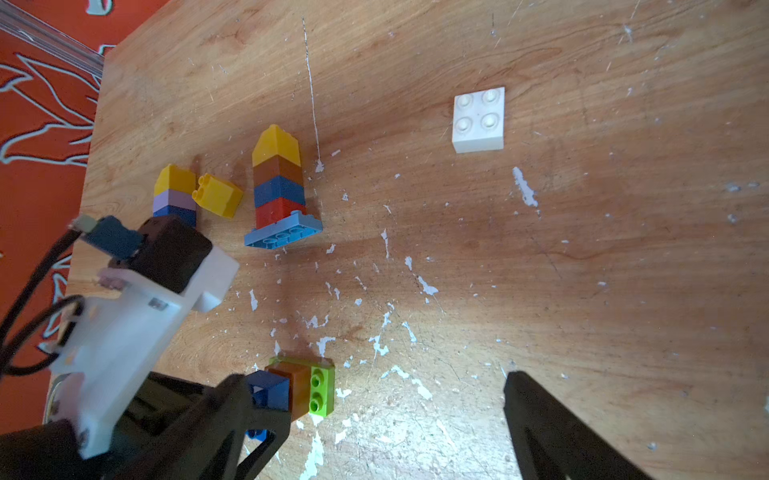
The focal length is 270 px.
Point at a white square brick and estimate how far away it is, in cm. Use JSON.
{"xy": [479, 107], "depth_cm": 18.0}
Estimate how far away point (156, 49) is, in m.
0.476
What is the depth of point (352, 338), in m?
0.216
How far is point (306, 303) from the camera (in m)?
0.242
